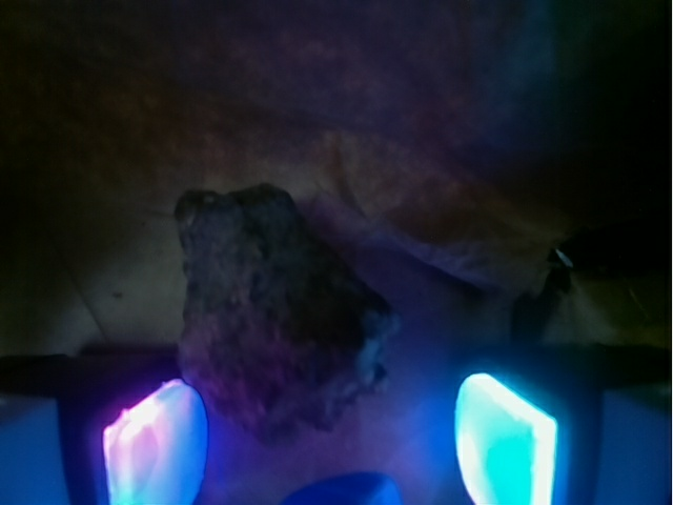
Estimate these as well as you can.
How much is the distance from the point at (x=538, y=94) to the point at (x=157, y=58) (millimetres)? 99 mm
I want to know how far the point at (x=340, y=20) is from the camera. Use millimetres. 82 mm
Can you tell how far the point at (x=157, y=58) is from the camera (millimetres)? 83 mm
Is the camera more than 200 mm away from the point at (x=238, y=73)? No
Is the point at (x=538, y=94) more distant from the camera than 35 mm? Yes
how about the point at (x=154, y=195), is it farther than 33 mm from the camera Yes
